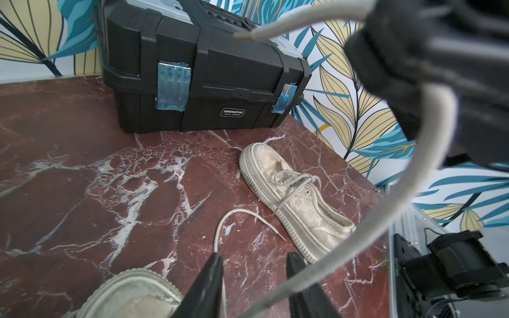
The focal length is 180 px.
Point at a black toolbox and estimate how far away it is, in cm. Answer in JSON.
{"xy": [152, 34], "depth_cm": 22.4}
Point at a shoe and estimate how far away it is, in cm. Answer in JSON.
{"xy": [317, 228], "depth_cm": 29.3}
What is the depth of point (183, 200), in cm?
28.7
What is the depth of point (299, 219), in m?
0.30
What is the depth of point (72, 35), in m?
0.33
